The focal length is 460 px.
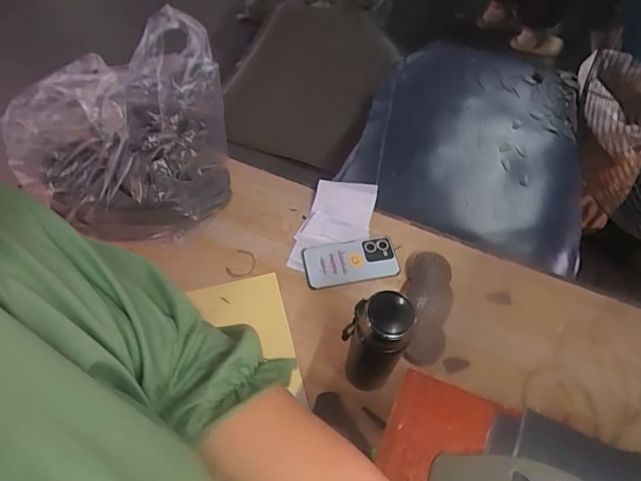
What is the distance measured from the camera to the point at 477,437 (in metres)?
0.452

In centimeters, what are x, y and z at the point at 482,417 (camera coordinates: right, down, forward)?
(16.2, 17.6, 46.3)

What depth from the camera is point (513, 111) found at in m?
1.419

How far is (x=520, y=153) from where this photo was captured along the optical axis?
1323mm

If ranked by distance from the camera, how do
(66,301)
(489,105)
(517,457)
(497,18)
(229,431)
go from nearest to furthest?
(66,301), (229,431), (517,457), (489,105), (497,18)

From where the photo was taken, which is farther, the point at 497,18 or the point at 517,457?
the point at 497,18

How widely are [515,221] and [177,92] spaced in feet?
2.925

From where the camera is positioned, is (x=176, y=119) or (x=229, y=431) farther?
(x=176, y=119)

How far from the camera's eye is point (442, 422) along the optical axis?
0.460 meters

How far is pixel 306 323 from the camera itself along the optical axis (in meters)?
0.790

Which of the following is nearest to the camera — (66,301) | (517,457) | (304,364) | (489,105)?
(66,301)

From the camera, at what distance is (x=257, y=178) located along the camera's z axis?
96.9 centimetres

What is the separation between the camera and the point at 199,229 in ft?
2.816

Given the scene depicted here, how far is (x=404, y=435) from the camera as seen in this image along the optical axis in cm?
45.2

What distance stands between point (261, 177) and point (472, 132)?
2.252 ft

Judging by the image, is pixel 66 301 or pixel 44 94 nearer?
pixel 66 301

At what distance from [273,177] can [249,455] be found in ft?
2.341

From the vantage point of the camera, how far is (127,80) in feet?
2.547

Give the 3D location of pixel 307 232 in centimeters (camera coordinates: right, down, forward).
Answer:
(-2.4, -1.5, 88.4)

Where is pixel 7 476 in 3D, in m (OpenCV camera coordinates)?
(-0.131, 0.099, 0.194)

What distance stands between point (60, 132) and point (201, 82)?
1.046 ft

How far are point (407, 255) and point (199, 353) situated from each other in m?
0.571

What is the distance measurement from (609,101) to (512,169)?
16.85 inches
